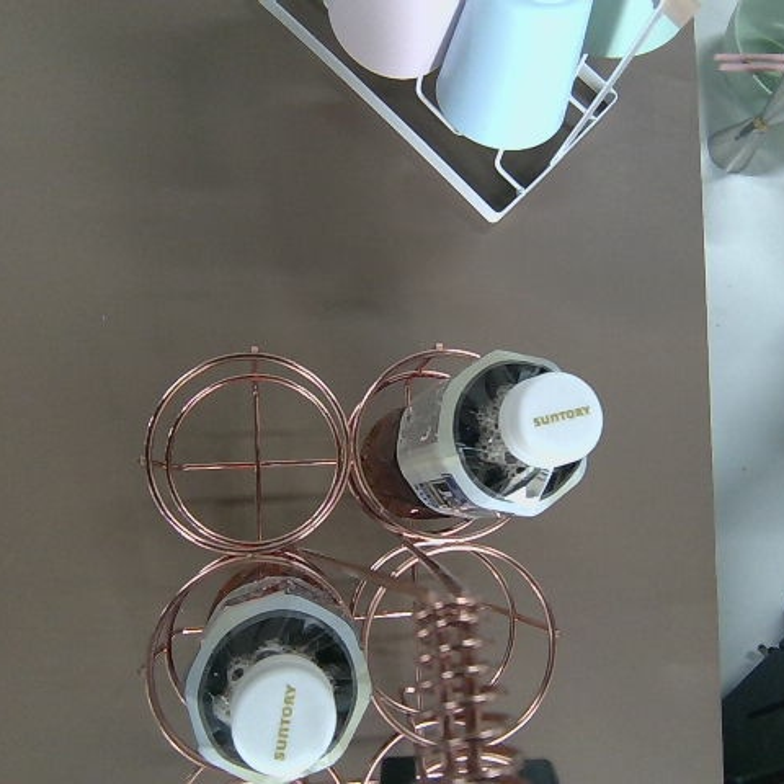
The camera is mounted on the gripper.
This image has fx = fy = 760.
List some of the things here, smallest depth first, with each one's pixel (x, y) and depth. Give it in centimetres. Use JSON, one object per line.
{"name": "copper wire bottle rack", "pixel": [464, 603], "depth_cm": 24.9}
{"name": "Suntory bottle", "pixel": [512, 433], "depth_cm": 28.1}
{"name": "light blue cup", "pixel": [508, 69], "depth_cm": 38.4}
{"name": "pink cup", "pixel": [389, 38], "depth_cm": 40.6}
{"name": "white wire rack", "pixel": [494, 182], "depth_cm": 51.2}

